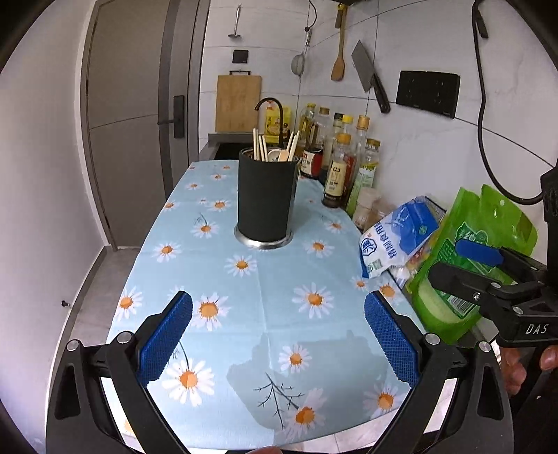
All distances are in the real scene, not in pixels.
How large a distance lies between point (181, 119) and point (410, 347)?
4.675 feet

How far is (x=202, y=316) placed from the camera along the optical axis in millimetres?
264

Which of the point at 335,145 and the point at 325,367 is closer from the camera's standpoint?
the point at 325,367

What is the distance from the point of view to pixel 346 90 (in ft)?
1.954

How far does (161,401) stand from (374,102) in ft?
2.398

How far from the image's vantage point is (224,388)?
0.187 m

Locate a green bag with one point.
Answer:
[467,265]

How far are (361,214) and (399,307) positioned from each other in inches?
9.30

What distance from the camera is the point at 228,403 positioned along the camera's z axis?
172 mm

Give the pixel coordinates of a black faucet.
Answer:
(281, 121)

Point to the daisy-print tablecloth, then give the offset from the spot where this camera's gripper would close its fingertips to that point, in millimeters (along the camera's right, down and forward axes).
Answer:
(244, 314), offset (-48, 76, 147)

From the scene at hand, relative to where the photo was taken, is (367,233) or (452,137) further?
(367,233)

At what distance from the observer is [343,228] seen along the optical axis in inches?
19.22

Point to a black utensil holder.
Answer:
(268, 199)

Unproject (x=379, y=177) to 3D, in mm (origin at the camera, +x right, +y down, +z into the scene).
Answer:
(251, -141, 493)

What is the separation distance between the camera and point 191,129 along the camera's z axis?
1.145m

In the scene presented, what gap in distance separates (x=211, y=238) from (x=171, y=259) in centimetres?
9.4

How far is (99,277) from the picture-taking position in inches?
49.26

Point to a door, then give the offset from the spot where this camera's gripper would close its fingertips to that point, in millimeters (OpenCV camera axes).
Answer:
(129,122), offset (-984, -757, 880)

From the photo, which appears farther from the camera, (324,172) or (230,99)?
(230,99)

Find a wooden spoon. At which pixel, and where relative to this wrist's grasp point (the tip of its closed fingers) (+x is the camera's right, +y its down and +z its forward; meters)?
(284, 154), offset (0.008, -0.179, 0.247)

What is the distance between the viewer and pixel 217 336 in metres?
0.243

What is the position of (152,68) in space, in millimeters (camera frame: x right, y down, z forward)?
(-778, -1006, 846)
